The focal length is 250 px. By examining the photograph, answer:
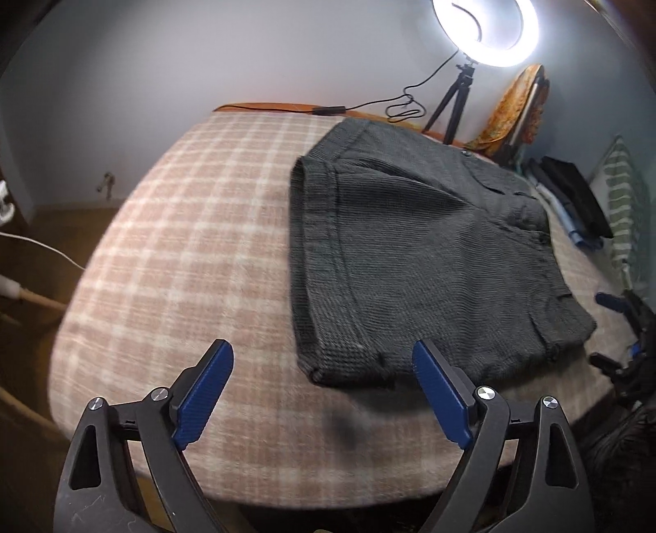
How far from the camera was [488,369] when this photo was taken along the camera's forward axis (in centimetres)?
13.8

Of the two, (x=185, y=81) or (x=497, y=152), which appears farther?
(x=497, y=152)

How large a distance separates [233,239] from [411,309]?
154 millimetres

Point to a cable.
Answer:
(402, 109)

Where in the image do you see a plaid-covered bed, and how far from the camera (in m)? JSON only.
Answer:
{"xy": [184, 245], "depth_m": 0.199}

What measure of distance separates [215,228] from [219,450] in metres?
0.180

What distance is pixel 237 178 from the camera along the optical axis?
0.859 ft

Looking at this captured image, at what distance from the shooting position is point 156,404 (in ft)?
0.199

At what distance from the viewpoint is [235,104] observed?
423 mm

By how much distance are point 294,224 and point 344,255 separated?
0.054 meters

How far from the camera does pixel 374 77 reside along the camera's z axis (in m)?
0.390

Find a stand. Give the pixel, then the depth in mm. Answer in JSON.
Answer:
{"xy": [454, 121], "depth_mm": 374}

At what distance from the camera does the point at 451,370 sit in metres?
0.084

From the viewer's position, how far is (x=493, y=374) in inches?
5.43

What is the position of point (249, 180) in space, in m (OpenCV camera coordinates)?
(-0.082, -0.100, 0.261)

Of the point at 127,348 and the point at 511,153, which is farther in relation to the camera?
the point at 511,153

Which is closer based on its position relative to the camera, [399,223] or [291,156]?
[399,223]

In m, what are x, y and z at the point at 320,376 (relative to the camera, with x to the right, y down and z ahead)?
(-0.002, 0.051, 0.116)

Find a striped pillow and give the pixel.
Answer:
(627, 213)

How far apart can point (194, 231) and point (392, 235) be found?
0.593 ft

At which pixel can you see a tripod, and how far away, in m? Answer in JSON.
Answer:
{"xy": [463, 86], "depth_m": 0.322}

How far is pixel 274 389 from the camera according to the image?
5.61 inches
